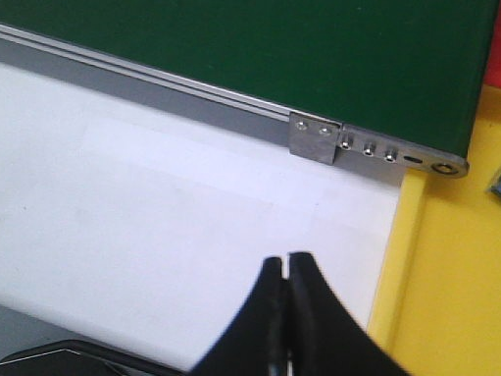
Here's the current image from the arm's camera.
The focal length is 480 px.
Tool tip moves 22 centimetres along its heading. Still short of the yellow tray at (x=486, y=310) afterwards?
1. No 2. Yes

1

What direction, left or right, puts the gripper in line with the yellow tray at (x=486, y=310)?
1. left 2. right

2

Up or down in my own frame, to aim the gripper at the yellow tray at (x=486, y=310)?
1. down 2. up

1

